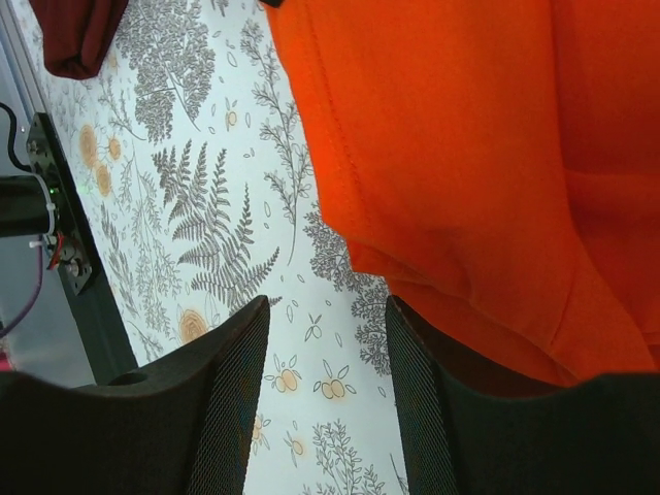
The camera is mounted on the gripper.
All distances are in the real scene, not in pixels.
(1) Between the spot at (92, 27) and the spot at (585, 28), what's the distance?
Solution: 32.9 centimeters
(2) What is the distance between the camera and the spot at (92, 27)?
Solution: 29.9 centimeters
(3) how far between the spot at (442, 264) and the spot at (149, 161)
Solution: 25.3 centimeters
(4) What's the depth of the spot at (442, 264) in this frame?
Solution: 13.6 centimeters
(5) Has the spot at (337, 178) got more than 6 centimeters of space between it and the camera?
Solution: yes
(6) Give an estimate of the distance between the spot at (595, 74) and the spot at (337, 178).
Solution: 8.6 centimeters
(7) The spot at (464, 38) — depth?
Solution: 12.7 centimeters
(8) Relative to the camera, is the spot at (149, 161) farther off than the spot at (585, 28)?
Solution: yes
